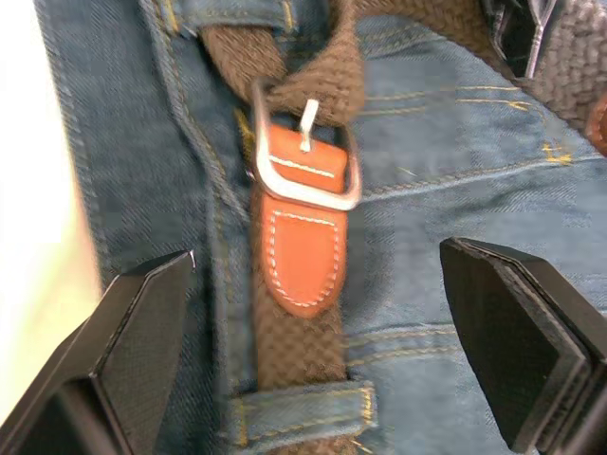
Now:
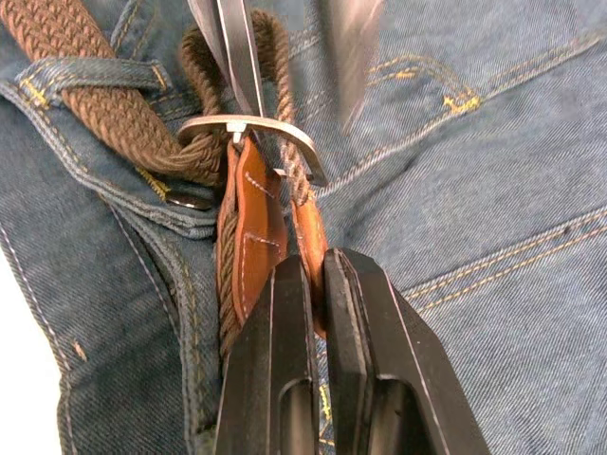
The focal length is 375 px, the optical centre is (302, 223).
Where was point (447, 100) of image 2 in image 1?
[545, 147]
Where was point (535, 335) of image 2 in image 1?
hidden
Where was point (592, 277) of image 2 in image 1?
out of view
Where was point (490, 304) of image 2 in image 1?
hidden
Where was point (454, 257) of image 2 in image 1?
hidden
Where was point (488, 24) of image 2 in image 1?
hidden
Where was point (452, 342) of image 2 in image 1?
hidden
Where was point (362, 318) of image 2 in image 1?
on the gripper
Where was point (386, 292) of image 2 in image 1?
on the gripper
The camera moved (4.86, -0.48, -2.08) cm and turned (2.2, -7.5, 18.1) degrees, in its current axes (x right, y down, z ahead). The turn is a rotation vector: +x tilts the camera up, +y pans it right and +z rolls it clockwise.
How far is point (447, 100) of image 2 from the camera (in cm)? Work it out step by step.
Match in image 1: (545, 147)
Lens distortion: small
Without the rotation = (545, 147) rotated by (-2.2, 7.5, -18.1) degrees = (579, 70)
Shift in x = 579 - 447 = 132 px
Pixels from centre = 579 - 302 = 277 px
Depth = (focal length * move right - pixels from centre * move ahead) / shift = (375 * 4.86 - 277 * (-2.08)) / 132 = (1822.5 - (-576.16)) / 132 = 2398.66 / 132 = 18.2 cm
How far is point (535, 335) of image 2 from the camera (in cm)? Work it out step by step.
Match in image 1: hidden, so can't triangulate
Estimated depth: about 15.1 cm
